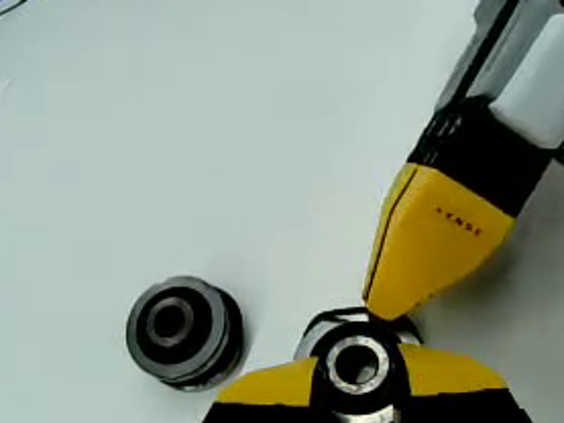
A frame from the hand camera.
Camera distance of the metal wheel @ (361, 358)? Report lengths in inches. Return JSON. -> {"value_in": 5.3}
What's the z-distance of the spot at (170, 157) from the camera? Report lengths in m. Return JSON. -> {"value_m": 0.242}
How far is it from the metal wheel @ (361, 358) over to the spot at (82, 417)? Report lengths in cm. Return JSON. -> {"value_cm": 11.9}
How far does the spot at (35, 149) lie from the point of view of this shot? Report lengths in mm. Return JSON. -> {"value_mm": 292}
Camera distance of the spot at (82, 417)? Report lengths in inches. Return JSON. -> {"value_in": 6.1}
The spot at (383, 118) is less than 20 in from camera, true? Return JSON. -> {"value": true}
